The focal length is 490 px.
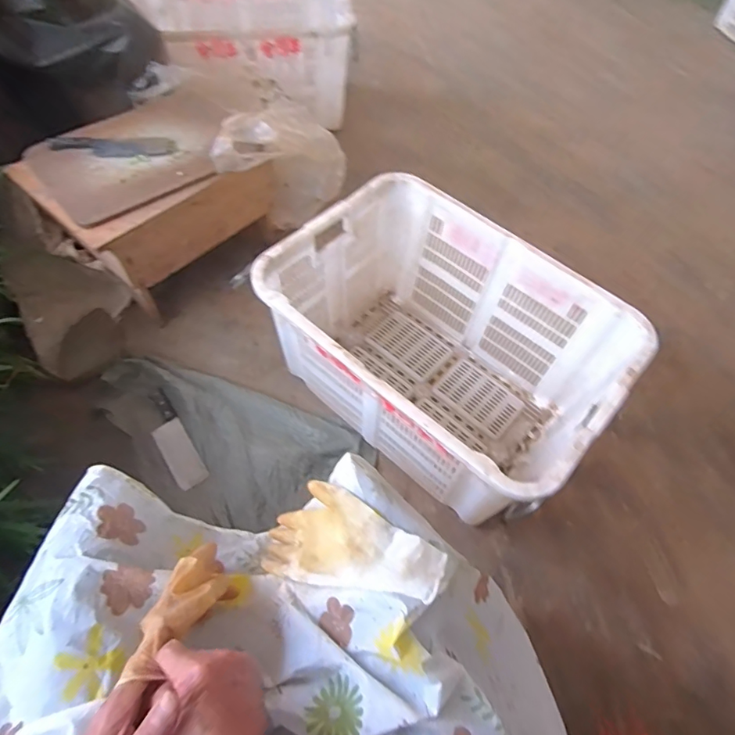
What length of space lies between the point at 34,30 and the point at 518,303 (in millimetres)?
1323

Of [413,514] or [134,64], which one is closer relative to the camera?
[413,514]

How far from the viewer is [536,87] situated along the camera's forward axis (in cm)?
196.4

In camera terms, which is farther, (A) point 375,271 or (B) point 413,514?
(A) point 375,271

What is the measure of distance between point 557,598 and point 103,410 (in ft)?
3.48

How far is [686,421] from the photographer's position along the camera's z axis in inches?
48.80

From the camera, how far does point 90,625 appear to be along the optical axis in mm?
514

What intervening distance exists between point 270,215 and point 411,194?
0.40m

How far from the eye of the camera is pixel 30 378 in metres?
1.10

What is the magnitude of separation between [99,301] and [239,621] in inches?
38.11

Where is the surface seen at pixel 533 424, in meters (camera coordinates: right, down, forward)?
(0.400, 0.137, 1.169)

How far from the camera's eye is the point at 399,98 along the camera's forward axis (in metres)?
1.83

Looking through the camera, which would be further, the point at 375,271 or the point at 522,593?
the point at 375,271

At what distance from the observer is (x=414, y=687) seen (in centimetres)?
48.6

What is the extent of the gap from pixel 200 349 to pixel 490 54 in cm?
175.4

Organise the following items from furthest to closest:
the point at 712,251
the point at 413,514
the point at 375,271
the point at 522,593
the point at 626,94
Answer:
the point at 626,94, the point at 712,251, the point at 375,271, the point at 522,593, the point at 413,514

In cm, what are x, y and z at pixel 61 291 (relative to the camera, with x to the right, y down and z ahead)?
(-75.3, -18.8, 119.3)

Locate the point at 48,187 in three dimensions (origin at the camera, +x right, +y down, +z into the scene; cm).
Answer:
(-69.6, -39.4, 106.0)

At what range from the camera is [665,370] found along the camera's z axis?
1264 millimetres

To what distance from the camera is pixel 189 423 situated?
1.08m

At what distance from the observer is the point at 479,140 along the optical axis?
1798 millimetres

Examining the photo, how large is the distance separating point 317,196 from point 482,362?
635 millimetres

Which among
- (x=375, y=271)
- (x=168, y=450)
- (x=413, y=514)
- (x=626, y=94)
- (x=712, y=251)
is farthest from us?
(x=626, y=94)
